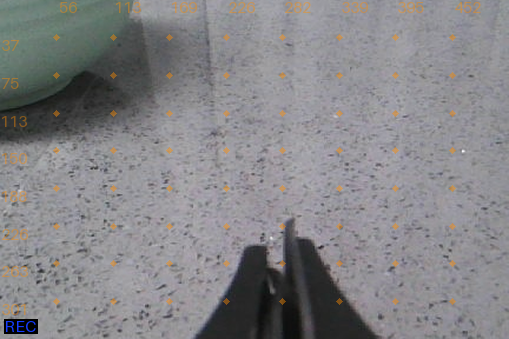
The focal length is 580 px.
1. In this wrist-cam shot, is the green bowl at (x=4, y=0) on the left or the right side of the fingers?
left
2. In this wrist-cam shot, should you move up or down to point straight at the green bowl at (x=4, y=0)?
up
